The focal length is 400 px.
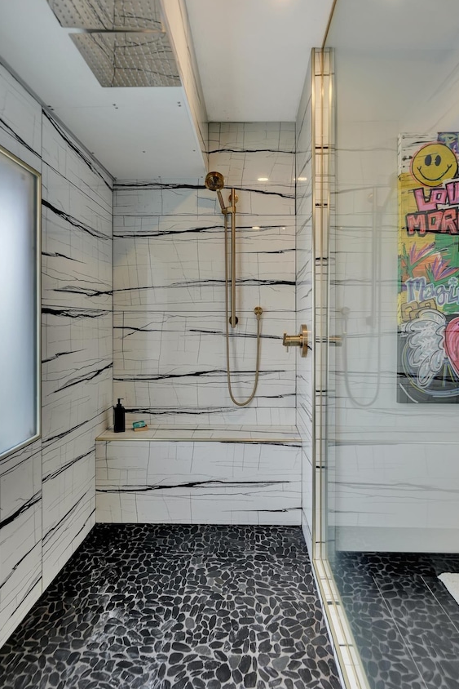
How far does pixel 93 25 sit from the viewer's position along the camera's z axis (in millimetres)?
1142

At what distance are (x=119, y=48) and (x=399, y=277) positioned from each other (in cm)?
111

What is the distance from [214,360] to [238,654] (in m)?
1.49

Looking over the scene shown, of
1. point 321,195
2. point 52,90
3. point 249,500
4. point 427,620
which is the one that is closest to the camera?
point 427,620

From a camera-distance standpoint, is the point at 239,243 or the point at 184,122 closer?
the point at 184,122

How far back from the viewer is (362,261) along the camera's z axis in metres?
1.22

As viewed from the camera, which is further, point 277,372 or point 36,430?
point 277,372

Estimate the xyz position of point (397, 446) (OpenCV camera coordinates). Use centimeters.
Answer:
(39, 24, 92)

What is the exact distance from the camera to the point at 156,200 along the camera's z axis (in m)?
2.50

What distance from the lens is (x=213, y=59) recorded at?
1869mm

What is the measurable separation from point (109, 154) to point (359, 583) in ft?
7.23

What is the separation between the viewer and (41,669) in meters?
1.29

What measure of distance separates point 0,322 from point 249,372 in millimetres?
1478

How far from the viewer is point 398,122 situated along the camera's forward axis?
34.9 inches

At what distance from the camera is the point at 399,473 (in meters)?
0.90

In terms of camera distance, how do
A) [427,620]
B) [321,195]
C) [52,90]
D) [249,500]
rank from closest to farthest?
[427,620] → [52,90] → [321,195] → [249,500]

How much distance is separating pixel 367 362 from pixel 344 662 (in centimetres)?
91

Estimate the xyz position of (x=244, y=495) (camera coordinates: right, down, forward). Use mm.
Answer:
(82, 823, 2198)

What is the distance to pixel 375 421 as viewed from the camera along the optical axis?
3.60 feet

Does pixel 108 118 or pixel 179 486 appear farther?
pixel 179 486

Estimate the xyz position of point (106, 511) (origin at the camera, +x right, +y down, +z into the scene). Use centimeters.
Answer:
(-68, 92, 225)

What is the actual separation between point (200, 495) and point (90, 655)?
93cm

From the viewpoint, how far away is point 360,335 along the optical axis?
4.06ft
